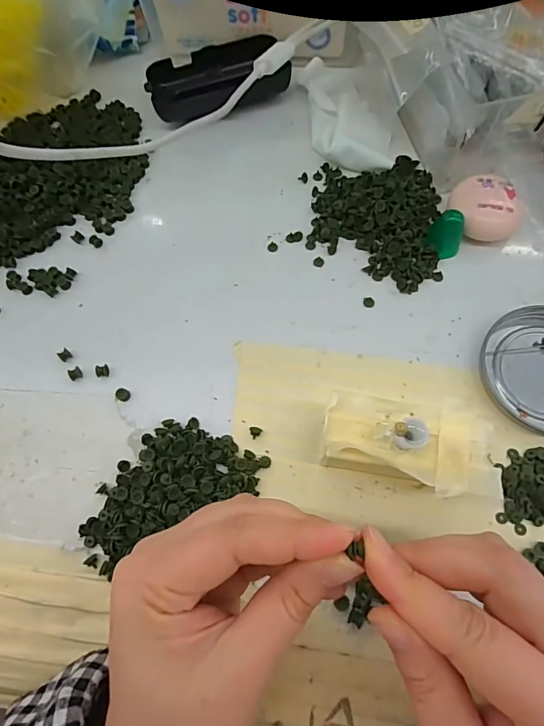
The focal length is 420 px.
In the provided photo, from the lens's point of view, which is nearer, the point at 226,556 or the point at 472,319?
the point at 226,556

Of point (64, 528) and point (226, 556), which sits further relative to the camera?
point (64, 528)

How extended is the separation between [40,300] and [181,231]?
108 mm

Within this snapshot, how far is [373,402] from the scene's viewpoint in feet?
0.725

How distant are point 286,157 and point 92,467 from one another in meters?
0.262

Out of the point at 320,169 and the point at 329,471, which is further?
the point at 320,169

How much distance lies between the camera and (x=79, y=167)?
319mm

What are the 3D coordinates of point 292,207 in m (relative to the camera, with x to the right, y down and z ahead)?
(0.015, -0.114, 0.311)

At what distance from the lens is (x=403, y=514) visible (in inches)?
9.25

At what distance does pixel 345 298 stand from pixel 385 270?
1.33 inches

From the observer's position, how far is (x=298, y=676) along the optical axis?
0.209 meters

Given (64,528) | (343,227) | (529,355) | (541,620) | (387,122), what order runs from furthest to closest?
(387,122) > (343,227) > (529,355) > (64,528) > (541,620)

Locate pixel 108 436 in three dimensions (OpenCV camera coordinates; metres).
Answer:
(-0.098, 0.044, 0.256)

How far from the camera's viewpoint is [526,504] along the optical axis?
0.749 feet

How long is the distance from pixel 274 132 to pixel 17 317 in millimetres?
238

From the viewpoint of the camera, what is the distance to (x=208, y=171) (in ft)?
1.064

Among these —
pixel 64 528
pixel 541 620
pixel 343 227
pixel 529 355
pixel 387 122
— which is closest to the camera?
pixel 541 620

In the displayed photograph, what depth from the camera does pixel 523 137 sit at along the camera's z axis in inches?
12.22

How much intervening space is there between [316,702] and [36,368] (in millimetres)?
244

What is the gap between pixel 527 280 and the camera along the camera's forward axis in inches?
10.73

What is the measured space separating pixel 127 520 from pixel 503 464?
0.211 m

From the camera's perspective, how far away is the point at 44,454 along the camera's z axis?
0.835ft

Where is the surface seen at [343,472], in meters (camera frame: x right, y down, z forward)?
(0.040, 0.062, 0.240)
